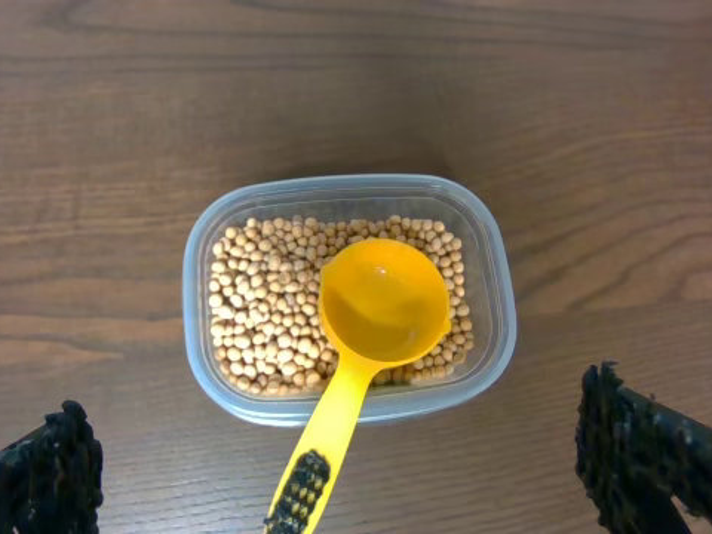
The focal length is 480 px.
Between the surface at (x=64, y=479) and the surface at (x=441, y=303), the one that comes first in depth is the surface at (x=64, y=479).
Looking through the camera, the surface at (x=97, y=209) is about 30.1 centimeters away.
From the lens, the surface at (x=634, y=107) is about 37.9 centimeters away.
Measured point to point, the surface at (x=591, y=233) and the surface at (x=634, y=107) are 11.3 centimeters apart.
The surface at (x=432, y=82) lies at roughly 35.9 centimeters from the camera.
